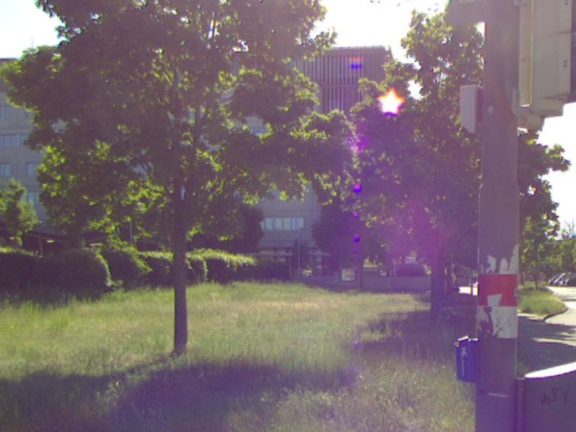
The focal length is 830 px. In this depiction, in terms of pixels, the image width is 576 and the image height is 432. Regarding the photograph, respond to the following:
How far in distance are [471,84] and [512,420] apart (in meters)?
5.67

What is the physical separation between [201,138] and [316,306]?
1837 cm

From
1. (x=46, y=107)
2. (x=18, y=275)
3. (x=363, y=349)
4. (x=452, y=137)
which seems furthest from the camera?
(x=18, y=275)

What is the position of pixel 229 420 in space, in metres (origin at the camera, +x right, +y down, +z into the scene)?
(-0.54, 1.85, 7.75)

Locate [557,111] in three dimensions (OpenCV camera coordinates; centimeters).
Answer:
(134, -50, 407)

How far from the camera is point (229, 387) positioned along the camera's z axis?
9.95m

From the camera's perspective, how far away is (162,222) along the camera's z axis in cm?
1566

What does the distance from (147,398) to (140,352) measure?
870 centimetres

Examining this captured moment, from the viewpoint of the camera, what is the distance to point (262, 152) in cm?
1548

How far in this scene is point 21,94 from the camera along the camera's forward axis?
52.8 feet

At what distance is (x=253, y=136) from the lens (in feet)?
50.5

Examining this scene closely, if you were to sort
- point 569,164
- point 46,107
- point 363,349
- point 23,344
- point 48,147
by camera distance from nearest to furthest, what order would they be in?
1. point 363,349
2. point 46,107
3. point 48,147
4. point 23,344
5. point 569,164

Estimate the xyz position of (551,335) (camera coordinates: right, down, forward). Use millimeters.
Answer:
(6887, 2993, 21075)

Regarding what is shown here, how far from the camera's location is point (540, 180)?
23463 mm

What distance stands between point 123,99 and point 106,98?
1.14ft

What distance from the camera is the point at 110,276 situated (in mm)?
38812

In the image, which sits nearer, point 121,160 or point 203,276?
point 121,160

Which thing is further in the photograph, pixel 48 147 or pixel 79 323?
pixel 79 323

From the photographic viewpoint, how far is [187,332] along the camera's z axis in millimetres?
19826

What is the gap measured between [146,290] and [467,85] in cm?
3793

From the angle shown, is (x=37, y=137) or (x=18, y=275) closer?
(x=37, y=137)

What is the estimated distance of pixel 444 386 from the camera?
9.58 m

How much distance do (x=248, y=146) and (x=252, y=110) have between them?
79 centimetres
